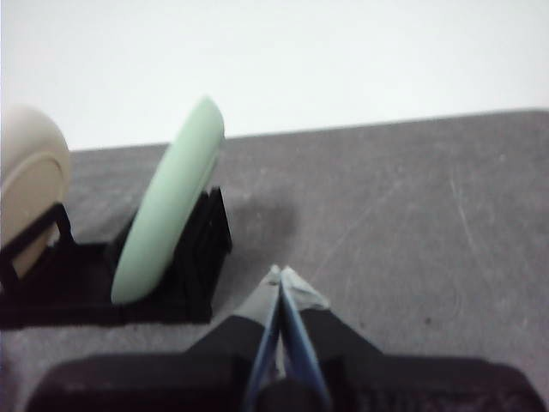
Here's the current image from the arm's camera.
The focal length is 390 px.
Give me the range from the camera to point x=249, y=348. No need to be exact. 81 millimetres
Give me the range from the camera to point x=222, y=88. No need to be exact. 748 millimetres
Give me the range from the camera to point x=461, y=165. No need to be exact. 554 millimetres
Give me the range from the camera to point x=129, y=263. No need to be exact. 262 millimetres
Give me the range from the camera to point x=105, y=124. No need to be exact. 796 millimetres
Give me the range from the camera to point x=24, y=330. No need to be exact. 356 millimetres
